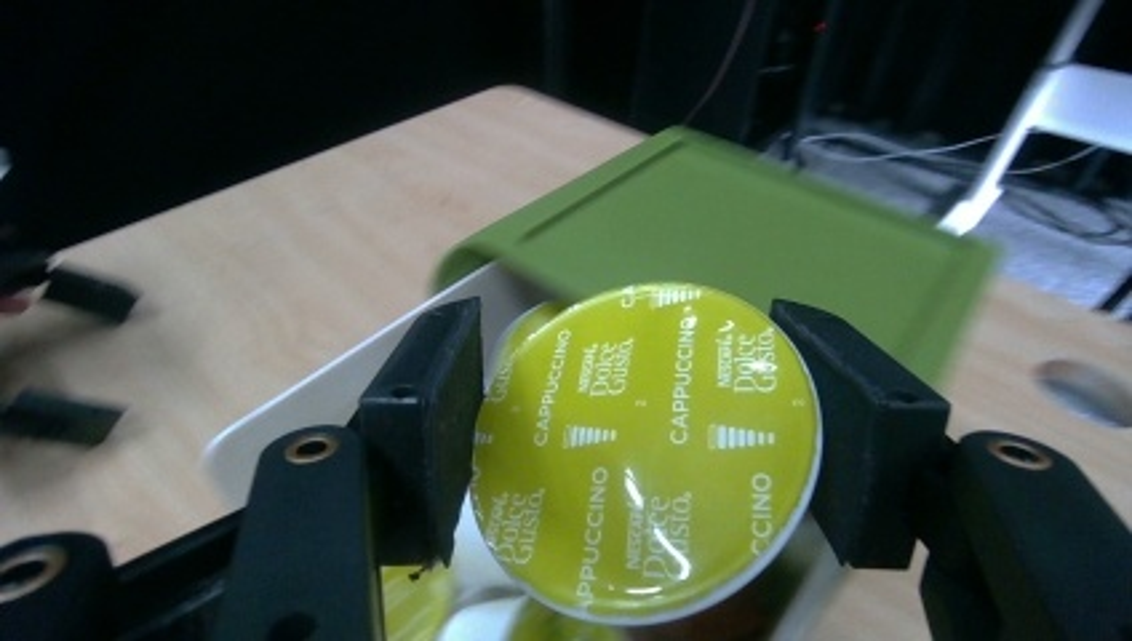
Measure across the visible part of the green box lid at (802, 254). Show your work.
Physical span ~ 15.0 cm
Endpoints: (529, 203), (980, 288)
Span in pixels = sqrt((980 - 529)**2 + (288 - 203)**2) = 459 px
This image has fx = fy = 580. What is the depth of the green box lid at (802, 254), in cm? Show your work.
Distance from the camera = focal length * physical span / span in pixels = 580 * 15.0 / 459 = 19.0 cm
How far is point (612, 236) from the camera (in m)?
0.201
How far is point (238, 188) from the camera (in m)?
0.457
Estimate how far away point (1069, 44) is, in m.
1.321
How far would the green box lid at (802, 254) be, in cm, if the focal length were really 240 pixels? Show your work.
Distance from the camera = focal length * physical span / span in pixels = 240 * 15.0 / 459 = 7.8 cm
